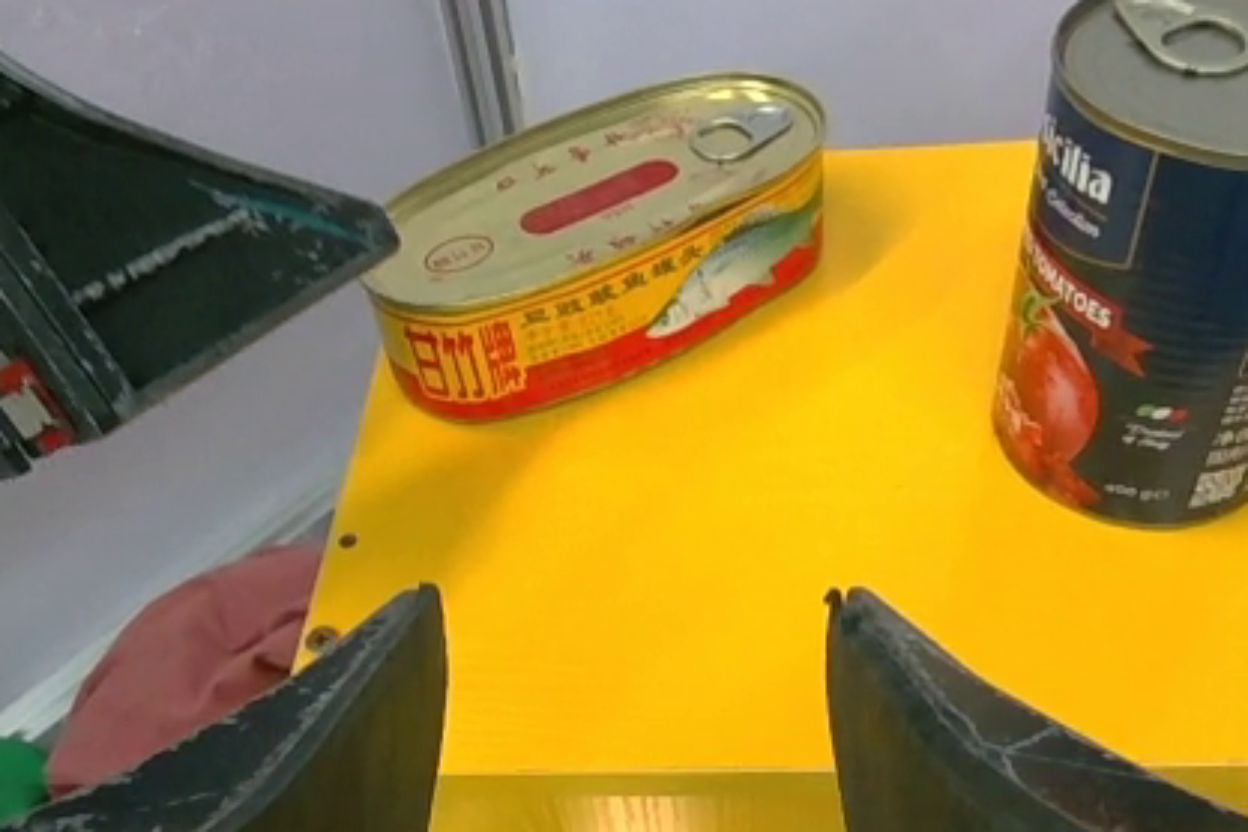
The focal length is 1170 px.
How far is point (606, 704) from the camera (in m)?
0.269
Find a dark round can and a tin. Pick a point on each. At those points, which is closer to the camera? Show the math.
Dark round can: pixel (1240, 112), depth ≈ 22.1 cm
Tin: pixel (591, 246), depth ≈ 31.8 cm
Depths: 22.1 < 31.8
Closer to the camera: dark round can
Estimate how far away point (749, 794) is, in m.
0.264
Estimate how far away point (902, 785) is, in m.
0.103
